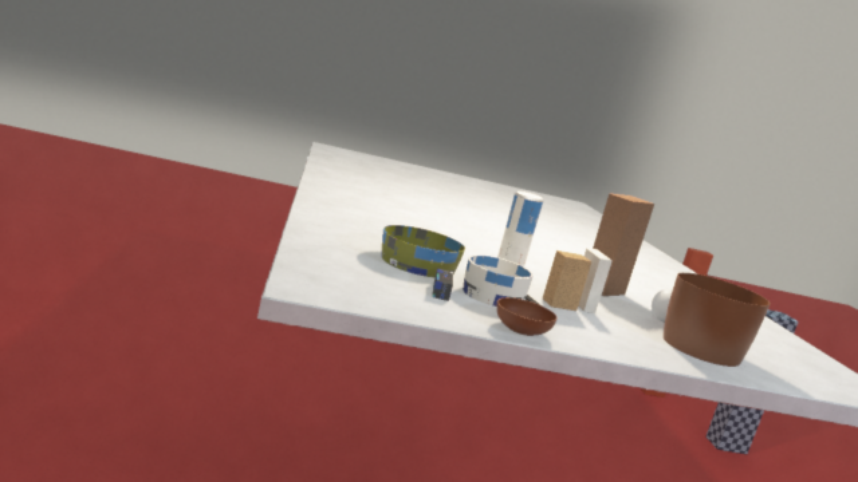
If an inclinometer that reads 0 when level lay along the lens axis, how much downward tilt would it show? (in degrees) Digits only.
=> 13
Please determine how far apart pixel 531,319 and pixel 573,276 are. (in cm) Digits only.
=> 20.4
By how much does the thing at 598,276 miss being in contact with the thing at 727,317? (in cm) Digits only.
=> 9.6
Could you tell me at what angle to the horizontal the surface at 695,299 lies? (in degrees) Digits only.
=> 88
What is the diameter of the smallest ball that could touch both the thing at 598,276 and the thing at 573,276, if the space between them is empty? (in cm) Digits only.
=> 1.5
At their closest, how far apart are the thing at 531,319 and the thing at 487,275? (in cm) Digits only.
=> 3.7
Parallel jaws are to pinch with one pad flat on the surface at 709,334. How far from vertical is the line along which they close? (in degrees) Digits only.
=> 84
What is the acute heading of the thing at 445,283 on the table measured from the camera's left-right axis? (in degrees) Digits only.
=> 88
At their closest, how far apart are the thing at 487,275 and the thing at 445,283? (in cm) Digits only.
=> 1.8
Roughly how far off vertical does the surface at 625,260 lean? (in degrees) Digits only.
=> 0
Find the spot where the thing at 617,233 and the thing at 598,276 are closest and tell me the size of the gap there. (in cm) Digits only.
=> 7.9
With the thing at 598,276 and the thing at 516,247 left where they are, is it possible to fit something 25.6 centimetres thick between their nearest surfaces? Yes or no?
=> No.
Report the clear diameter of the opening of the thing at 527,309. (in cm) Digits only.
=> 7.9
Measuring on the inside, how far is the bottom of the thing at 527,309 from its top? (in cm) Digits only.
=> 2.7
